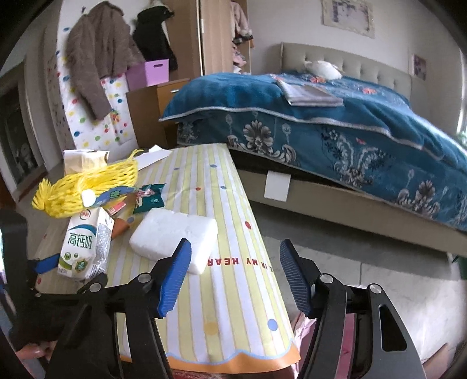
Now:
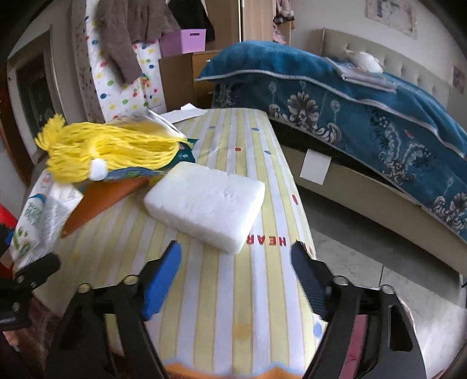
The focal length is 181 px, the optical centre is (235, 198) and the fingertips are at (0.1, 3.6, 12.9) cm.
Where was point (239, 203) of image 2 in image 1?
[197, 238]
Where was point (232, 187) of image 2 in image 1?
[191, 225]
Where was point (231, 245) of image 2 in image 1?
[195, 269]
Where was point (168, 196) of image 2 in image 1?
[146, 237]
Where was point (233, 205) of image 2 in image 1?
[193, 239]
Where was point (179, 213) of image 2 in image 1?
[156, 250]
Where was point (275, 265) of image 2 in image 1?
[231, 279]
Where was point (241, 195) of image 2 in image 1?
[198, 231]
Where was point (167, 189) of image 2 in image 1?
[145, 231]
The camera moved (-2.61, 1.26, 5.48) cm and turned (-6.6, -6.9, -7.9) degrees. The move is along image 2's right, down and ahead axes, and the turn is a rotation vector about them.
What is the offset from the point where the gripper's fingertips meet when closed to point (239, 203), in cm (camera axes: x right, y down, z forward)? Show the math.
Same point in image 1: (197, 238)
Lens distortion: too large to triangulate
Depth ≈ 14.5 cm
Right of the camera = (x - centre x) * depth / focal length = (239 - 235) * 14.5 / 181 = 0.3 cm
Down from the camera = (y - centre y) * depth / focal length = (203 - 198) * 14.5 / 181 = 0.4 cm
Offset = (right, down, depth) - fingertips = (0.3, 0.4, 14.5) - (0.1, 3.6, 12.9) = (0.2, -3.2, 1.6) cm
Would closing now pinch that exact spot? no
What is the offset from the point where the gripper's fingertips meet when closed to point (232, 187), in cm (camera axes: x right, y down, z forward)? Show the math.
Same point in image 1: (191, 225)
Lens distortion: too large to triangulate
Depth ≈ 15.8 cm
Right of the camera = (x - centre x) * depth / focal length = (232 - 235) * 15.8 / 181 = -0.3 cm
Down from the camera = (y - centre y) * depth / focal length = (187 - 198) * 15.8 / 181 = -1.0 cm
Offset = (right, down, depth) - fingertips = (-0.3, -1.0, 15.8) - (0.1, 3.6, 12.9) = (-0.4, -4.6, 2.9) cm
Would closing now pinch that exact spot? no
